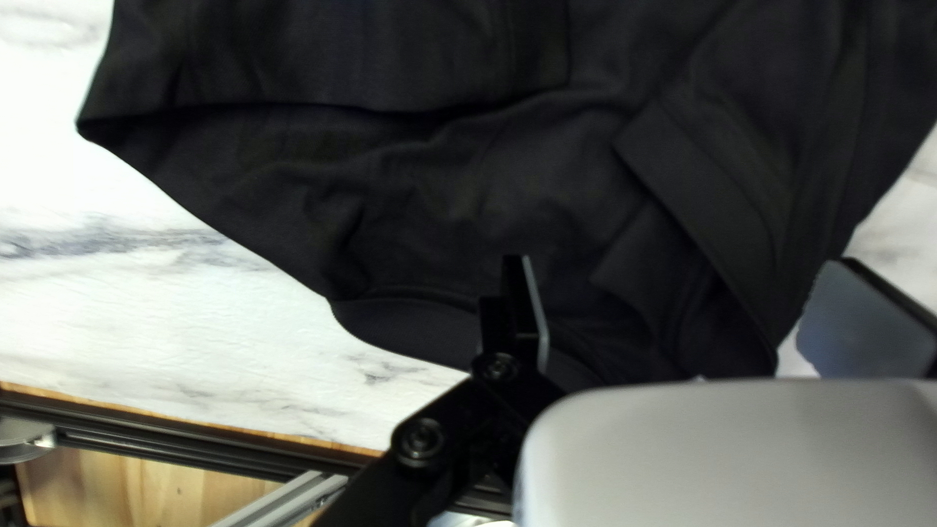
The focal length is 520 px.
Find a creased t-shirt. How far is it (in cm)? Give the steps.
Position in the image: (662, 143)
Edge pixels: (168, 194), (882, 194)
Size in the image = 882 − 168 = 714 px
Actual size ≈ 33.0 cm
Distance from the camera = focal length × actual size / size in the image = 520 × 33.0 / 714 = 24.0 cm
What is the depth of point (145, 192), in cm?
25.5
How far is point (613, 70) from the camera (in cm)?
22.0
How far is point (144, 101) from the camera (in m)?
0.204
